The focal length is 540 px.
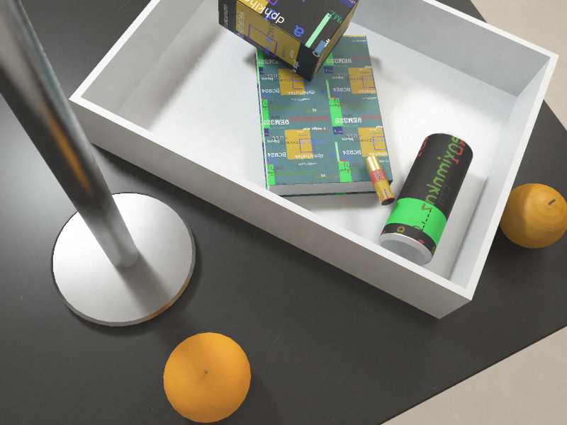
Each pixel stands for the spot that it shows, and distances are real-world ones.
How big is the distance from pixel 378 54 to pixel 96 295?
416 millimetres

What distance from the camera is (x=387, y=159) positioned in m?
0.548

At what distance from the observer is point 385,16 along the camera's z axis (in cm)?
62.5

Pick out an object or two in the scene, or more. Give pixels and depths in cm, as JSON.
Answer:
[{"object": "battery", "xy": [379, 180], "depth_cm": 51.9}, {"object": "book", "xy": [321, 124], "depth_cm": 55.8}, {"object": "can", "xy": [427, 197], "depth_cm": 51.0}]

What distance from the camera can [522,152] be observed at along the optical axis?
517mm

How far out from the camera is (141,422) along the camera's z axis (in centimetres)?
46.1

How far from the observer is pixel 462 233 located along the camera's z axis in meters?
0.557

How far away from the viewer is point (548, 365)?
1446 millimetres

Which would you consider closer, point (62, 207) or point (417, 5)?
point (62, 207)

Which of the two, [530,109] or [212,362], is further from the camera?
[530,109]

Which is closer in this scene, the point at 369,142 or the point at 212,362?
the point at 212,362

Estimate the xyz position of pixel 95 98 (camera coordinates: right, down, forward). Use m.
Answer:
(-0.182, -0.111, 0.521)

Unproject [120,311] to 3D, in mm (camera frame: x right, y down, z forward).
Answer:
(-147, 89, 482)

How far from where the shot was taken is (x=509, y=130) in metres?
0.587

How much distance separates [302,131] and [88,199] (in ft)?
0.837

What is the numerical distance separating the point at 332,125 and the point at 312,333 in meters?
0.213

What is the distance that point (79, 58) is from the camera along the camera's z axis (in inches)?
23.67

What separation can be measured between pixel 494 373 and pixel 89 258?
4.081ft
